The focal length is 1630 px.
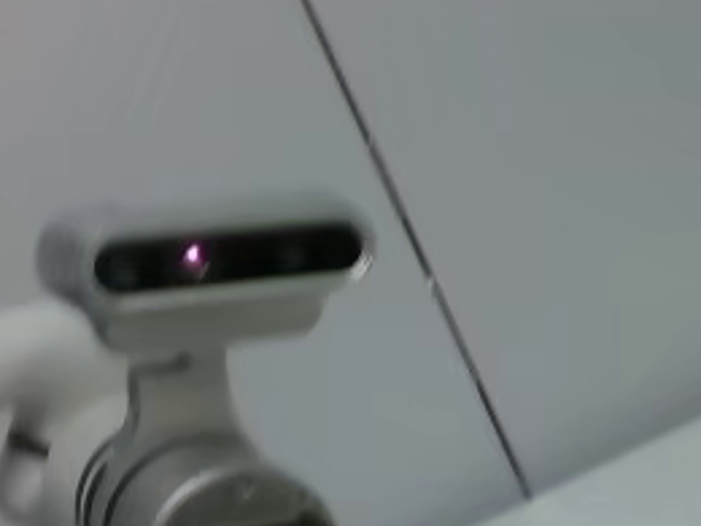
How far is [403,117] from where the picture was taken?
2.811 ft

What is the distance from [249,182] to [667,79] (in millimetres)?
230

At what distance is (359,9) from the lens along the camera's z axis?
33.35 inches

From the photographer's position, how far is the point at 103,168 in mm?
843

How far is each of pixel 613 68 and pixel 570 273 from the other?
11.3 centimetres

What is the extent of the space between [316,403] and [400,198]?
11.8 cm

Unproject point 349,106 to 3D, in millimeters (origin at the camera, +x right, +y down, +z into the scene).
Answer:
(-1, -81, 853)

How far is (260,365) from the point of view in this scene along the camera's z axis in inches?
34.14

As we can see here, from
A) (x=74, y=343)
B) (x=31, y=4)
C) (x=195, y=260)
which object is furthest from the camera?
(x=31, y=4)

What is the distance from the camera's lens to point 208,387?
50.8 cm

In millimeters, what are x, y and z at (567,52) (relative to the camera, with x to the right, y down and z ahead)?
(115, -112, 862)

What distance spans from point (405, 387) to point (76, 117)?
0.22 metres

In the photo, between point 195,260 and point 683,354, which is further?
point 683,354

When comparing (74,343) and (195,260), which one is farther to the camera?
(74,343)

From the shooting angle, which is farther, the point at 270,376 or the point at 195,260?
the point at 270,376

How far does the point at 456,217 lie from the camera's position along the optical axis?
867 millimetres

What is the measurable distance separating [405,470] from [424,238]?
0.13 meters

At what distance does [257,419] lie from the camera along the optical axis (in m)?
0.87

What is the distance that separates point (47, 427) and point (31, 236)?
1.056 ft

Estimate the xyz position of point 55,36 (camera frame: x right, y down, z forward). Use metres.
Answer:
(-0.143, -0.111, 0.832)

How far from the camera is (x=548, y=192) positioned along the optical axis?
871 mm

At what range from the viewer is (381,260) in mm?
869

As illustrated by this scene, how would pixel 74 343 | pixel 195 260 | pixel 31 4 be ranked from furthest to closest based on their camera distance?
pixel 31 4, pixel 74 343, pixel 195 260
